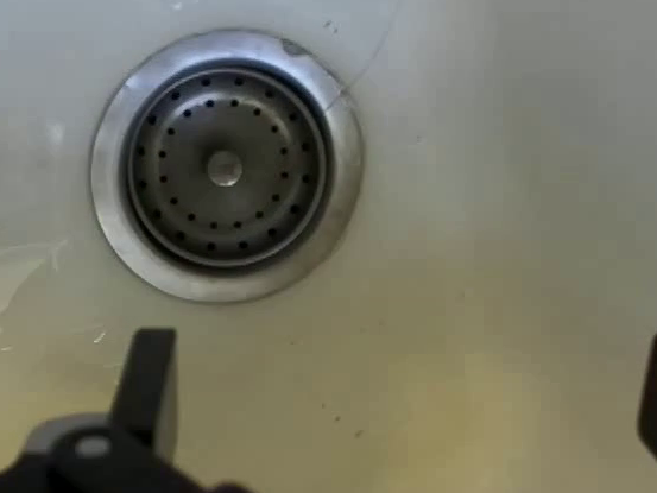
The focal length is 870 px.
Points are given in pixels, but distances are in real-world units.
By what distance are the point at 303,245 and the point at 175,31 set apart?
0.103 m

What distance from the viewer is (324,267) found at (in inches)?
14.67

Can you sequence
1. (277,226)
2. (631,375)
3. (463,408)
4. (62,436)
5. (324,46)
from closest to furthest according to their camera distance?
(62,436), (324,46), (277,226), (463,408), (631,375)

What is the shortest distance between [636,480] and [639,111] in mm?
196

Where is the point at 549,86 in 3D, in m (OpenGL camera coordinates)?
(0.091, 0.067, -0.378)

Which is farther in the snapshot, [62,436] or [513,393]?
[513,393]

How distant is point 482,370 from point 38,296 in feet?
0.672

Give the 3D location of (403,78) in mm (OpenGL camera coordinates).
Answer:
(29, 67, -356)

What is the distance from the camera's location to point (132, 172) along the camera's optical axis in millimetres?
334

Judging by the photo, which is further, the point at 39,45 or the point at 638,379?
the point at 638,379

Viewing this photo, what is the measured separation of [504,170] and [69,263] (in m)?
0.188

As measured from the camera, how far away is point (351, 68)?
1.140 ft

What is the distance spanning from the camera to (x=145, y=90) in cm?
32.4

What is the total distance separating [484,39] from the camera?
1.183 ft

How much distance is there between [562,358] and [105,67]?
0.828ft

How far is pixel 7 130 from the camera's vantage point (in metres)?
0.308

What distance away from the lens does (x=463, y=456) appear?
0.425m

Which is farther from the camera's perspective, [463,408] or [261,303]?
[463,408]

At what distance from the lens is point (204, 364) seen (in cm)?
36.8

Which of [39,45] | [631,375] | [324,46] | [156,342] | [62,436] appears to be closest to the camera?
[62,436]

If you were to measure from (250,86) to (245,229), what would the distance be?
0.059m

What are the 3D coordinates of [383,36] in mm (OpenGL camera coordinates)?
(20, 82, -346)

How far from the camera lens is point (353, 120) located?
356 millimetres
